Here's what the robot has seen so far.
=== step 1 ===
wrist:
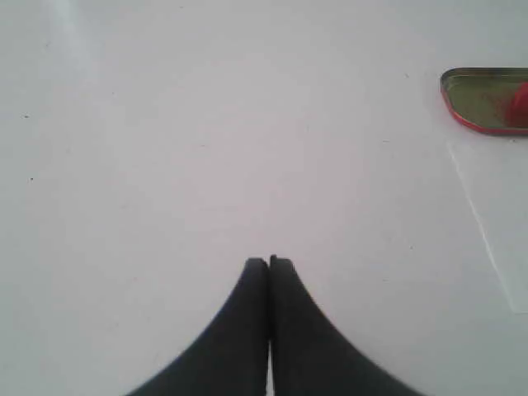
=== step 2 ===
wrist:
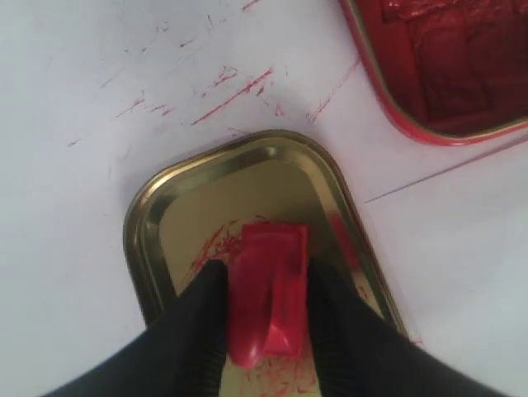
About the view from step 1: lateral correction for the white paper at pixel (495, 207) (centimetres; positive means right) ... 15.6
